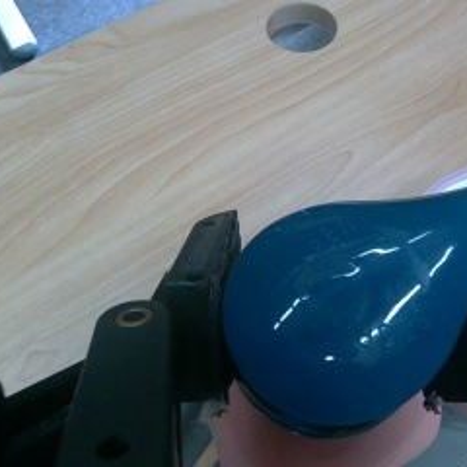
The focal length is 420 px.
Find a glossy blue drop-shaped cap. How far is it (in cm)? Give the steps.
Location: (355, 283)
Edge pixels: (361, 204), (387, 414)
Size in the image = √((387 − 361)² + (414 − 204)²) = 212 px
True size ≈ 3.9 cm
Distance = focal length × true size ÷ size in the image = 420 × 3.9 ÷ 212 = 7.7 cm
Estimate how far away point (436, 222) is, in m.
0.082
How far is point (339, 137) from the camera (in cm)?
25.7
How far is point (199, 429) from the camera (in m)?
0.191
